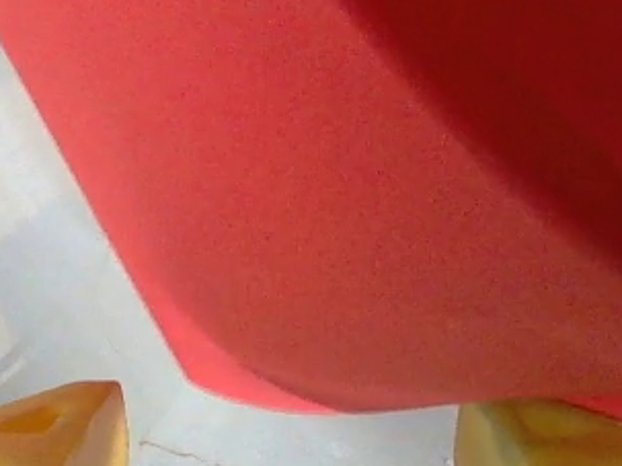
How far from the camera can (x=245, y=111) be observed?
9.3 centimetres

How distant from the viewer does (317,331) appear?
4.44 inches

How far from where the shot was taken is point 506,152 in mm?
72

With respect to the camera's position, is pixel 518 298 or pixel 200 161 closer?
pixel 518 298

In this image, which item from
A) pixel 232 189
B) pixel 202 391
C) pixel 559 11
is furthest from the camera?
pixel 202 391

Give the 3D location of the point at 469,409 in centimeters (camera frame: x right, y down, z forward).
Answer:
(1.7, 1.9, 9.2)

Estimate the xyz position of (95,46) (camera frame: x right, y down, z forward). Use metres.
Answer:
(-0.029, -0.025, 0.106)

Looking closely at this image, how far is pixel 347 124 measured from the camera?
8.3 cm

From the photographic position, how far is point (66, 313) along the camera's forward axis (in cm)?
18.5

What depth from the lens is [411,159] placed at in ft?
0.26

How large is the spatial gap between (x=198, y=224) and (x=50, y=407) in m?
0.04

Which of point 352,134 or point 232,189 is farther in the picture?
point 232,189

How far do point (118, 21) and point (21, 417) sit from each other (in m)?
0.05

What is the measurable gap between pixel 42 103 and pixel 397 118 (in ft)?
0.24

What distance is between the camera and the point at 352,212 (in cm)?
9.1

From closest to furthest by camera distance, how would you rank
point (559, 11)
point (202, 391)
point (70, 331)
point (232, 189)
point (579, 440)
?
point (559, 11) → point (579, 440) → point (232, 189) → point (202, 391) → point (70, 331)

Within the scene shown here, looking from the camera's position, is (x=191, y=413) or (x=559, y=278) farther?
(x=191, y=413)

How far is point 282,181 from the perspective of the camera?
0.316ft

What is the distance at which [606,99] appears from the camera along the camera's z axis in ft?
0.20

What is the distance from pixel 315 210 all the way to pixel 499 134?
0.098 feet

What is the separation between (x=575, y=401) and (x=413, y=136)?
0.03 m

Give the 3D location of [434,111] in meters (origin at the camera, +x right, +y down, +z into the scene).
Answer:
(0.011, -0.011, 0.074)
